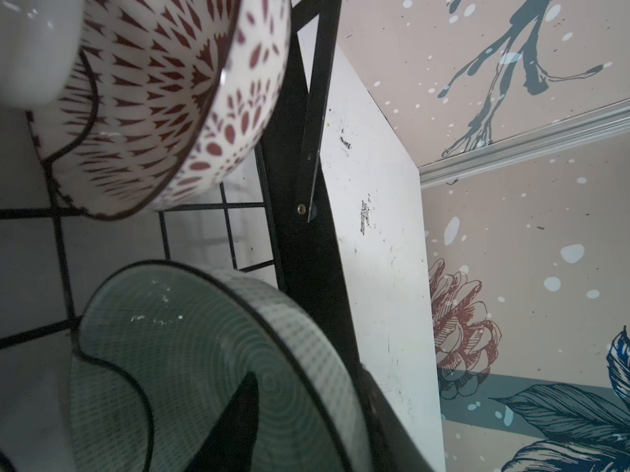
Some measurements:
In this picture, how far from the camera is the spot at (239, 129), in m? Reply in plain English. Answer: 0.068 metres.
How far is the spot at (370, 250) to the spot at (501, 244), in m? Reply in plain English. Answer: 0.376 metres or so.
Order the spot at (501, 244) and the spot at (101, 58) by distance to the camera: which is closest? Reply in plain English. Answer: The spot at (101, 58) sits closer.
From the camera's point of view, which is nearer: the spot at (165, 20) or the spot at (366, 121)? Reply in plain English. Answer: It's the spot at (165, 20).
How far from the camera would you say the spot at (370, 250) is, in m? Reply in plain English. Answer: The spot at (370, 250) sits about 0.352 metres away.
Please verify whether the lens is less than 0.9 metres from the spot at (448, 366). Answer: Yes.
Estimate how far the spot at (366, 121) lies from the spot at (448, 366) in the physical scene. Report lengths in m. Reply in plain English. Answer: It's about 0.483 metres.
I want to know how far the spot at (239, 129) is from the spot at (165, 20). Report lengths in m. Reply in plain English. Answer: Approximately 0.091 metres.
